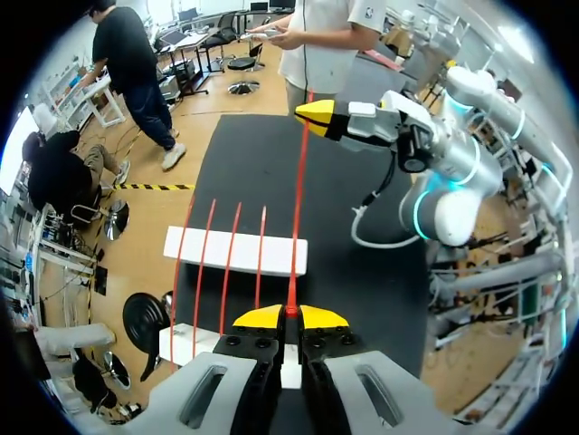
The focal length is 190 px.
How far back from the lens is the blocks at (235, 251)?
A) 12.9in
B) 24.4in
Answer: A
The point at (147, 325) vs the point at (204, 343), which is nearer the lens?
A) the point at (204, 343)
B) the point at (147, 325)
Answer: A
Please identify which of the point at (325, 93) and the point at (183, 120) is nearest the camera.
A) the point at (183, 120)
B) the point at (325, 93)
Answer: B
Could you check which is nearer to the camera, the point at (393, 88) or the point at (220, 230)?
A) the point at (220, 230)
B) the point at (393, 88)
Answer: A
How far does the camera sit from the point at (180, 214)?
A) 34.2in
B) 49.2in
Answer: B
